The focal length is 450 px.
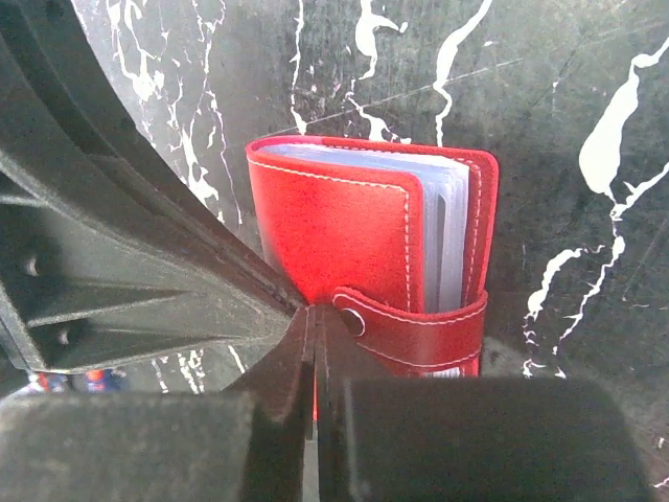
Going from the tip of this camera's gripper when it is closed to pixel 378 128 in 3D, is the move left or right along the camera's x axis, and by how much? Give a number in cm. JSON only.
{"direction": "right", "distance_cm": 2.5}

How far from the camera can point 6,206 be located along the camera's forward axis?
10.8 cm

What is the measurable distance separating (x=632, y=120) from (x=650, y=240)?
29mm

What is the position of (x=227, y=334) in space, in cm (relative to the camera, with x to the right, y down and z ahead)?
(-3.6, 2.8, 14.9)

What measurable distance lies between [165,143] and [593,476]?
0.212m

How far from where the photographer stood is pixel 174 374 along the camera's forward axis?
0.314m

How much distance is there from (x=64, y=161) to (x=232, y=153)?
0.279ft

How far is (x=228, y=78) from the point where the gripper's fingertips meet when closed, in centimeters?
9.0

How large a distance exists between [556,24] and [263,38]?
9.0 cm

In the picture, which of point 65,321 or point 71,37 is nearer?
point 71,37

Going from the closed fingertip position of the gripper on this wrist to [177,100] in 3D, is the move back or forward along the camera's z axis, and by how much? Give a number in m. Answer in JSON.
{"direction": "forward", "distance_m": 0.042}

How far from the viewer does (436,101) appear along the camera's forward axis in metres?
0.126

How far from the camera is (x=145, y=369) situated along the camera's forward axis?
1.125 feet

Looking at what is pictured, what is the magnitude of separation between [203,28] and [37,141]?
0.090 m

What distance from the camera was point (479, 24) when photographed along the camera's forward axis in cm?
11.2

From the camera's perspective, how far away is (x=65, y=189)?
102mm

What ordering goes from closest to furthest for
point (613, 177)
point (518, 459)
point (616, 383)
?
point (518, 459) → point (613, 177) → point (616, 383)

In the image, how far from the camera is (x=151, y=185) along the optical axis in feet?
0.414

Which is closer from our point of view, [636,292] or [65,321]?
[636,292]

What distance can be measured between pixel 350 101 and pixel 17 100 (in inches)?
3.47

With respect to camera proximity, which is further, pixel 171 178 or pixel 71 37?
pixel 171 178

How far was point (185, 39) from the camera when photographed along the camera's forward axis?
172mm

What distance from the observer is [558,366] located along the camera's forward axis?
13.7 cm

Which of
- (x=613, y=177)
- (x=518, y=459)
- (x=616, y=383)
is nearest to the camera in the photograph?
(x=518, y=459)

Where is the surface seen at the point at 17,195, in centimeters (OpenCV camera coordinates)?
(-7.6, -1.3, 10.5)

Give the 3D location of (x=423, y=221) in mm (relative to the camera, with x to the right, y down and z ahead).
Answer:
(23, -8, 117)

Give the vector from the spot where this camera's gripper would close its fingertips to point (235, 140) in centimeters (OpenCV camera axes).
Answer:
(-2.8, -6.3, 3.1)
